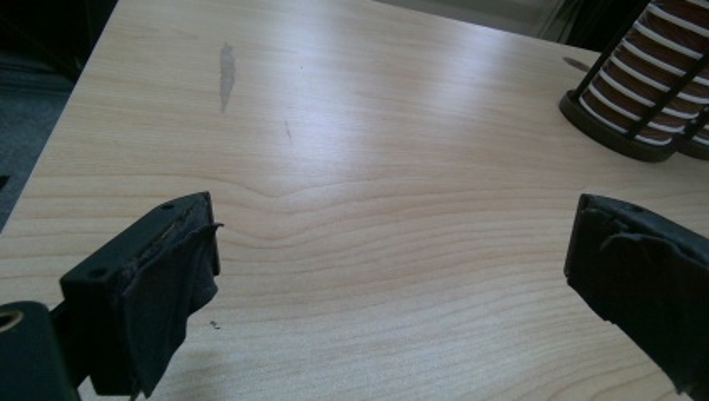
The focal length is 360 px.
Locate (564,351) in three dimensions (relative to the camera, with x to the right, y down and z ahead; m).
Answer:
(0.086, 0.062, 0.147)

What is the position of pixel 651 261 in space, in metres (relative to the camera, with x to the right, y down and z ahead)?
(0.057, 0.012, 0.069)

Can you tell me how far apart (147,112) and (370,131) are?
0.125 m

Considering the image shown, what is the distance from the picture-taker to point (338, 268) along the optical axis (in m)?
0.148

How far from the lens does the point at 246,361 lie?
0.369 ft

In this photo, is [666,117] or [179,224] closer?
[179,224]

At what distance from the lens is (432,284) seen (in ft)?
0.505

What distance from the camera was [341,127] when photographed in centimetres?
22.4

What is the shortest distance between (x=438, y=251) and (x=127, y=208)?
13.3cm

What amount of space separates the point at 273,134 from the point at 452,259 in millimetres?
116

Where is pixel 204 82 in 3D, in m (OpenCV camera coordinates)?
(-0.091, -0.072, 0.220)

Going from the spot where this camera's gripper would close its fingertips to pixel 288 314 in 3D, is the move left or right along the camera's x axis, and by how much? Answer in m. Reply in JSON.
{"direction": "left", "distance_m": 0.033}

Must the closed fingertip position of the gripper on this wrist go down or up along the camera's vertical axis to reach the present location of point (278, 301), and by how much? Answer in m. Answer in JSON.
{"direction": "down", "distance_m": 0.029}

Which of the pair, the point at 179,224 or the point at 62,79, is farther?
the point at 62,79

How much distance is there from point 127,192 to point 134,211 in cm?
1.1

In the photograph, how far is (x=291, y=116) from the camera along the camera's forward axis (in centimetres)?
21.9

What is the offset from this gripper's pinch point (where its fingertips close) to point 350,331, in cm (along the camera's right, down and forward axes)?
(-1.1, 3.9, 1.5)

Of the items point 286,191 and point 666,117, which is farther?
point 666,117

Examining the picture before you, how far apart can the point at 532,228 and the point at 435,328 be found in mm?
99

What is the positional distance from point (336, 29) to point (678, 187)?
328 mm

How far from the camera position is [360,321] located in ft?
0.436

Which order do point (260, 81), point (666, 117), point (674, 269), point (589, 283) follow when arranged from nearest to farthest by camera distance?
point (674, 269), point (589, 283), point (260, 81), point (666, 117)

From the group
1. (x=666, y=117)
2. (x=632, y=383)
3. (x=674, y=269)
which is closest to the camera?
(x=674, y=269)

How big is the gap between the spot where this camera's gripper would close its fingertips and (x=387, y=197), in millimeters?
75

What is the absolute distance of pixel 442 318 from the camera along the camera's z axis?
143 mm

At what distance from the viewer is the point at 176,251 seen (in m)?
0.070

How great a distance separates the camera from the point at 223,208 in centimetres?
15.4
